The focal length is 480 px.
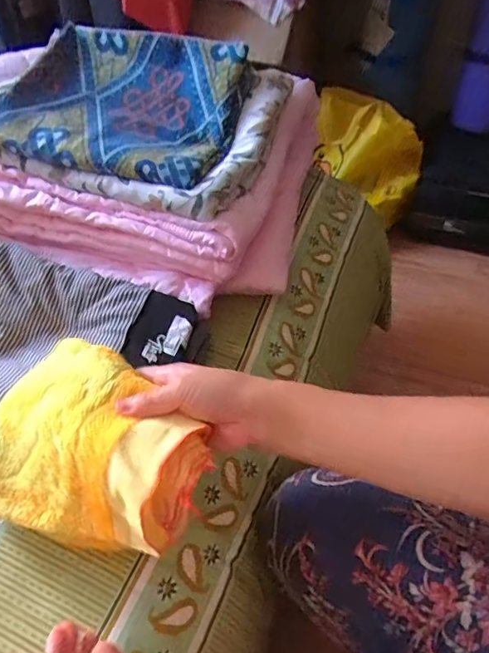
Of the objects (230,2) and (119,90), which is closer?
(119,90)

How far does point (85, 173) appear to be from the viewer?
586 millimetres

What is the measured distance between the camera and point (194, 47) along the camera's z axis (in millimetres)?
667

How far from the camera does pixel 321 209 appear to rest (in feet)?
2.422

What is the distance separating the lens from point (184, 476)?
0.361m

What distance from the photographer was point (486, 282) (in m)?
1.284

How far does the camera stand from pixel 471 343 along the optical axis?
122.2cm

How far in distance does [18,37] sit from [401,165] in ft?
3.484

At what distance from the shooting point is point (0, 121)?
609 millimetres

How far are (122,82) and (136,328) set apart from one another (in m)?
0.371

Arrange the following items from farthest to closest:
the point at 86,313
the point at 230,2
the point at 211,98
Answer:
the point at 230,2 → the point at 211,98 → the point at 86,313

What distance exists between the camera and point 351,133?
4.208 ft

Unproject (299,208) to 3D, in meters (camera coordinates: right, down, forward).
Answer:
(0.077, -0.167, 0.696)

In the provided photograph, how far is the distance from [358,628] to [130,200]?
0.506 metres

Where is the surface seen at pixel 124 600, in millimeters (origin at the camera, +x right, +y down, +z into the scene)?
(-109, 248, 428)

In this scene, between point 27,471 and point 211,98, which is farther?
point 211,98

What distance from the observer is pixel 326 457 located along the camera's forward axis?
1.282 ft

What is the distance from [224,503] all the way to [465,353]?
0.942 metres

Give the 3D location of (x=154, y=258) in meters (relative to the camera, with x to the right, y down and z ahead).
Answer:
(-0.112, -0.083, 0.601)

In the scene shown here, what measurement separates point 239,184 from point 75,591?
47.4cm

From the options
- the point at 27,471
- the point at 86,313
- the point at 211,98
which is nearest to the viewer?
the point at 27,471

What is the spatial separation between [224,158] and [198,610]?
1.667 ft

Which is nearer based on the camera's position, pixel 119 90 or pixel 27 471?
pixel 27 471
